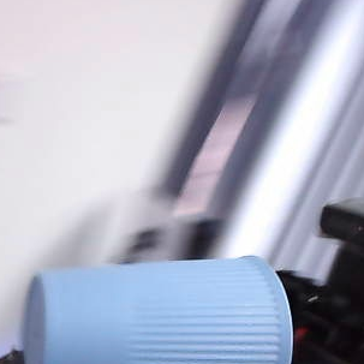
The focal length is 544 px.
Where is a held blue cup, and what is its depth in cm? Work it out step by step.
Location: (159, 335)
Edges: (22, 337), (292, 337)
Size in pixels = 292 - 22 = 270 px
Actual size ≈ 12.2 cm
Distance = focal length * actual size / size in pixels = 544 * 12.2 / 270 = 24.6 cm
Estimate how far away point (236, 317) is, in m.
0.25
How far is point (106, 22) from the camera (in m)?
1.12
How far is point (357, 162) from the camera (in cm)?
296.5
